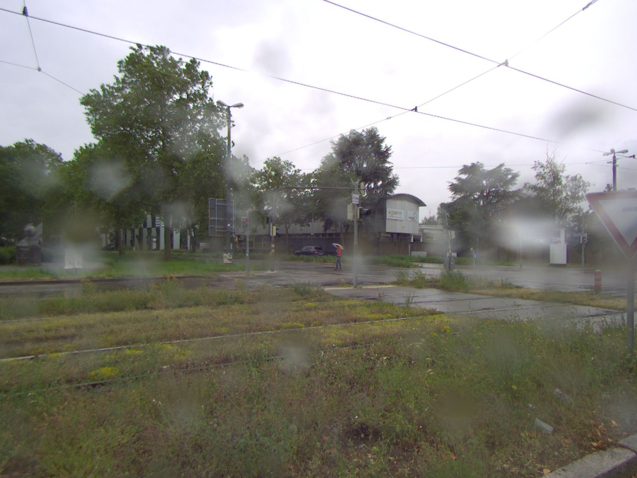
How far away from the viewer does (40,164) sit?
65.0 m

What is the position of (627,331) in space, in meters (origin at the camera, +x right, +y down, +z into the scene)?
(4.50, 1.30, 5.94)

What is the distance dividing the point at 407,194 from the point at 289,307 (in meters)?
57.2

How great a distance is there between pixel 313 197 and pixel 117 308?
42.9 meters

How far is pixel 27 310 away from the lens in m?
7.99

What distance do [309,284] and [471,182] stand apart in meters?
70.7

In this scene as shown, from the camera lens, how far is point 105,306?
869cm

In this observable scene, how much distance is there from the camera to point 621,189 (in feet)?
14.8

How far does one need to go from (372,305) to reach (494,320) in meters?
2.69

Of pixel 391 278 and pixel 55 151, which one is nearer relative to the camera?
pixel 391 278

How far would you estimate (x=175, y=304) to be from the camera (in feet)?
30.3

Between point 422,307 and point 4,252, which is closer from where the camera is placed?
point 422,307

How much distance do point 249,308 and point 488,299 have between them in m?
6.52

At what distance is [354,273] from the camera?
14.7 metres

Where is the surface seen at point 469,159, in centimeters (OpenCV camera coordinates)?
(2899, -1460, 7763)

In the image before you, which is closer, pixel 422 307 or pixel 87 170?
pixel 422 307

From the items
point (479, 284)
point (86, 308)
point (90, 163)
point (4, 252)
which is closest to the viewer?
point (86, 308)

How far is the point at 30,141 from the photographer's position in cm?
6386

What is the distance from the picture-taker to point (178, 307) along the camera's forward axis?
8728 mm

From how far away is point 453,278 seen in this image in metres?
15.6

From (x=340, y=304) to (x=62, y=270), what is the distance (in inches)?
482

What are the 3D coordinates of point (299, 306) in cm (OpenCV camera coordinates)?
(-42, 141, 859)

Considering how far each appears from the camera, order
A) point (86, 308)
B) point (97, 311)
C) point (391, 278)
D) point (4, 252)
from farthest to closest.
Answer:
point (4, 252)
point (391, 278)
point (86, 308)
point (97, 311)
